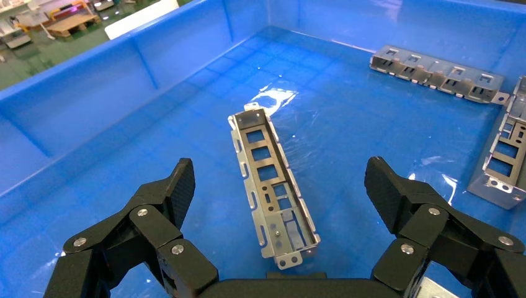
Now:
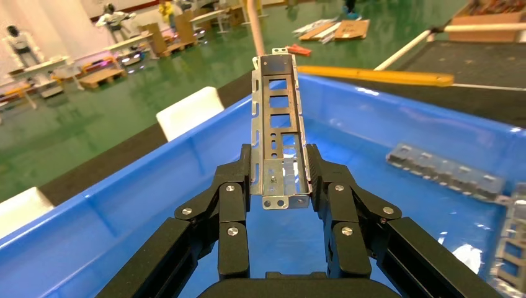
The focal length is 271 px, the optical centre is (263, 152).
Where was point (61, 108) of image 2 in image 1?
[33, 60]
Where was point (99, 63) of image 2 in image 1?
[68, 9]
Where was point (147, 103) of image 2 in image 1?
hidden
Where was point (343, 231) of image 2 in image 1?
on the gripper
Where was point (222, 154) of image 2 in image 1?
[178, 66]
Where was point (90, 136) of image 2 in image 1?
hidden
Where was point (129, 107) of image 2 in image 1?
hidden
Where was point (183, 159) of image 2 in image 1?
[126, 67]
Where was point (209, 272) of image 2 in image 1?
hidden
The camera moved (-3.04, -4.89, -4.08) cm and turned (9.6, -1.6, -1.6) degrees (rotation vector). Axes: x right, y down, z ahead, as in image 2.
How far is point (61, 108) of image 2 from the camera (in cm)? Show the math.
In image 1: (33, 60)
Lens distortion: small
Corrected for the turn = (33, 60) rotated by (-9.6, 1.6, 1.6) degrees = (57, 104)
Parallax in x = 57 − 61 = -4 px, too small to triangulate
Depth ≈ 324.1 cm
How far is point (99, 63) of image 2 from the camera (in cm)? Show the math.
In image 1: (68, 9)
Lens distortion: small
Corrected for the turn = (68, 9) rotated by (-9.6, 1.6, 1.6) degrees = (95, 60)
Parallax in x = 95 − 99 = -4 px, too small to triangulate
Depth ≈ 413.1 cm
